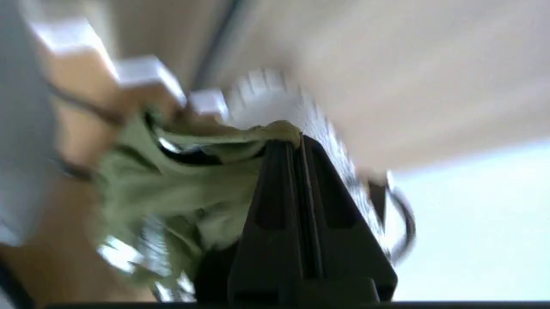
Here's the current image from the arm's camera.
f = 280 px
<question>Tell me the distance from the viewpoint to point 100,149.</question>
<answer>707 mm</answer>
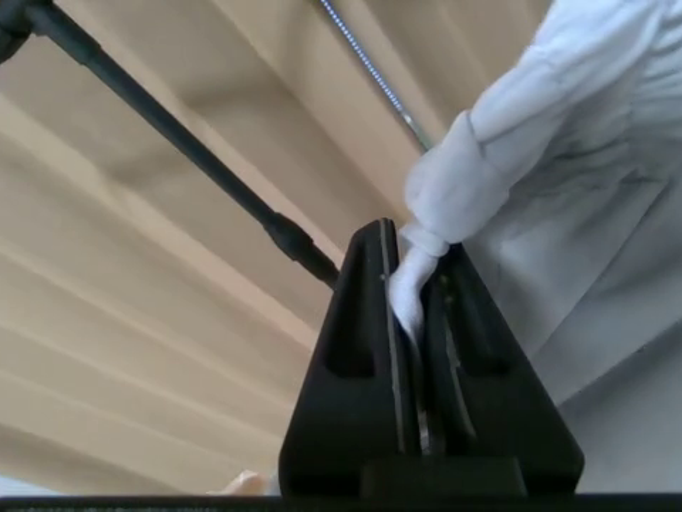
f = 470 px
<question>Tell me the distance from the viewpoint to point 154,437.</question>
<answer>1214 mm</answer>
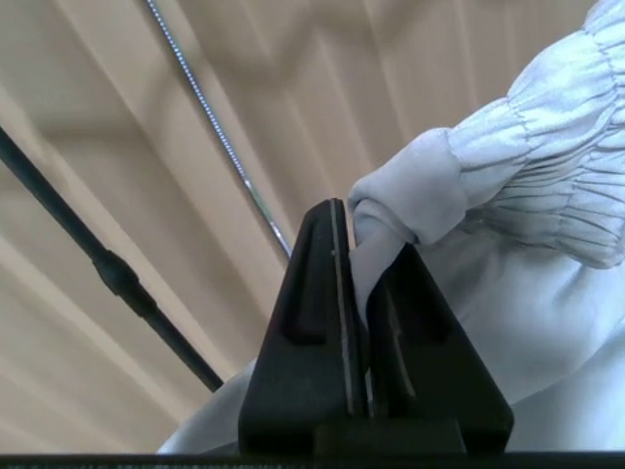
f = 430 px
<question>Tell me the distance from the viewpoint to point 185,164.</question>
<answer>635 mm</answer>
